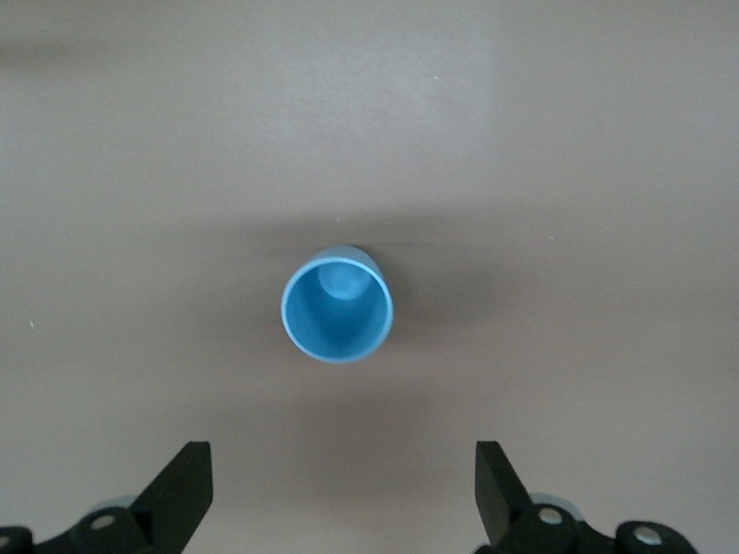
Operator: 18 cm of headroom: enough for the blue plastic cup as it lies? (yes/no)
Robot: Yes
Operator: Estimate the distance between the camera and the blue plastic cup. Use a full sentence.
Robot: In camera coordinates, the blue plastic cup has a depth of 41.3 cm.
